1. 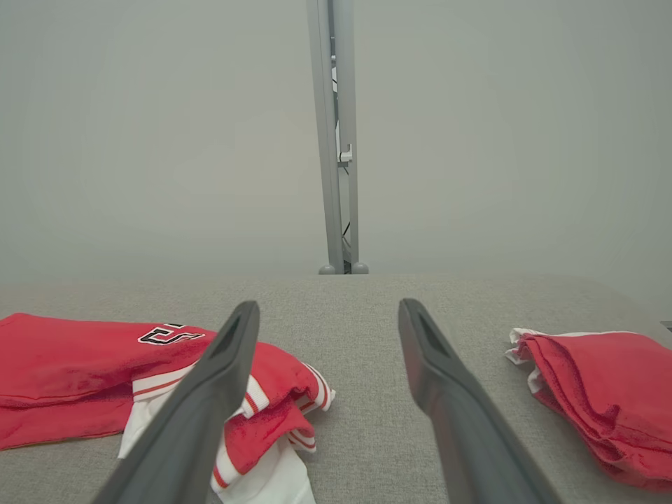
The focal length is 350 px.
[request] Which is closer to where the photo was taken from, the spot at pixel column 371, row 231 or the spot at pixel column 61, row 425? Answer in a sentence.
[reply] Comparing the spot at pixel column 371, row 231 and the spot at pixel column 61, row 425, the smaller distance from the camera belongs to the spot at pixel column 61, row 425.
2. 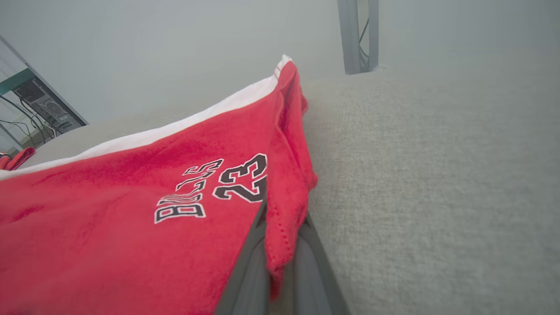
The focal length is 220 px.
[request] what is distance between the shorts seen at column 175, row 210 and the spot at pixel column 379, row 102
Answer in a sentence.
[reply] The real-world distance between the shorts seen at column 175, row 210 and the spot at pixel column 379, row 102 is approximately 15.9 centimetres.
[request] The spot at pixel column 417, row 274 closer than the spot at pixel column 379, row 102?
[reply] yes
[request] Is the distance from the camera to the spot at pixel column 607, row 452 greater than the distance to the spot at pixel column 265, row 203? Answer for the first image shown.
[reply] no
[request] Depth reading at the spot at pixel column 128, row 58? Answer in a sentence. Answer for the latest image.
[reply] Along the camera's viewing axis, the spot at pixel column 128, row 58 is 59.5 centimetres out.
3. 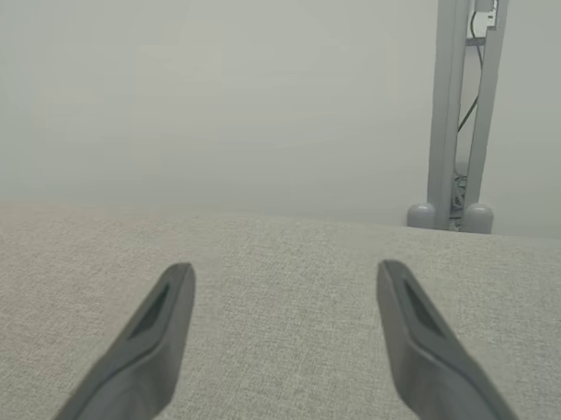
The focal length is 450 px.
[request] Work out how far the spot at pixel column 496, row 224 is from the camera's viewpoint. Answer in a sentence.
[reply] The spot at pixel column 496, row 224 is at a depth of 65.2 centimetres.
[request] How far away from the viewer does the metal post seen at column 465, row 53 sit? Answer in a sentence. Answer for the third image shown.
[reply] The metal post seen at column 465, row 53 sits 55.9 centimetres from the camera.
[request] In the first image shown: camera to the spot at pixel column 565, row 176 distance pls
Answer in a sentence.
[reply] The distance between the lens and the spot at pixel column 565, row 176 is 69.6 centimetres.
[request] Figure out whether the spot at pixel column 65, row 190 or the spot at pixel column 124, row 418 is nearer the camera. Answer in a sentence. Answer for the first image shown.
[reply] Checking the spot at pixel column 124, row 418 against the spot at pixel column 65, row 190, the one with less depth is the spot at pixel column 124, row 418.
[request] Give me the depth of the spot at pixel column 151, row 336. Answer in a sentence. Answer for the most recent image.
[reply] The image puts the spot at pixel column 151, row 336 at a depth of 8.3 centimetres.
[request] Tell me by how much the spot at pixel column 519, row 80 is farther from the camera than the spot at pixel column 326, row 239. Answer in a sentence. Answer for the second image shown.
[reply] From the viewpoint, the spot at pixel column 519, row 80 is farther than the spot at pixel column 326, row 239 by approximately 4.2 centimetres.
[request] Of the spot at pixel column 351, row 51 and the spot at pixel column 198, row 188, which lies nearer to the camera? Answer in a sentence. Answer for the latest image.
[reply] Of the spot at pixel column 351, row 51 and the spot at pixel column 198, row 188, the shallower in depth is the spot at pixel column 351, row 51.
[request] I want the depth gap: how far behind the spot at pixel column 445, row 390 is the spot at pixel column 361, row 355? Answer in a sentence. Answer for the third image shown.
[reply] The depth offset of the spot at pixel column 361, row 355 relative to the spot at pixel column 445, row 390 is 17.8 centimetres.
